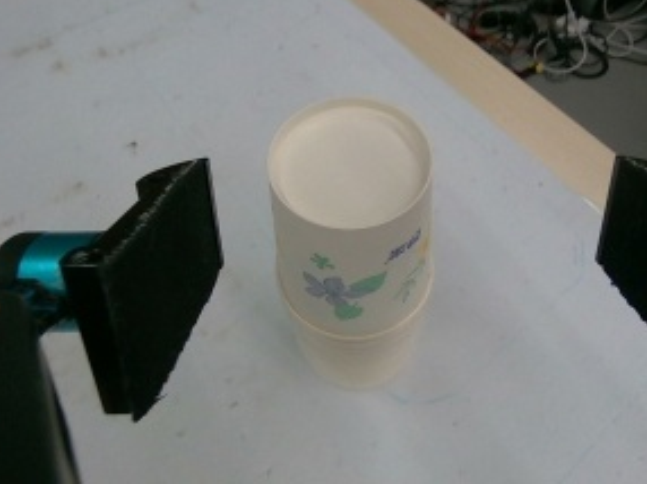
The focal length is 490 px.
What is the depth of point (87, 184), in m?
0.371
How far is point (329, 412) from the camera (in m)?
0.288
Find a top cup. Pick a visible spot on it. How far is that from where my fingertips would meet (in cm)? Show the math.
Where the fingertips would meet: at (409, 240), depth: about 11.2 cm
Top cup: at (349, 159), depth: about 16.1 cm
Ahead = object depth - fingertip depth = 16.1 - 11.2 = 4.9 cm
Right of the fingertips: about -1.6 cm
Down from the fingertips: about -2.4 cm
Distance = sqrt(ahead^2 + right^2 + down^2) = sqrt(4.9^2 + (-1.6)^2 + (-2.4)^2) = 5.7 cm
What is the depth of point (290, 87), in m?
0.426
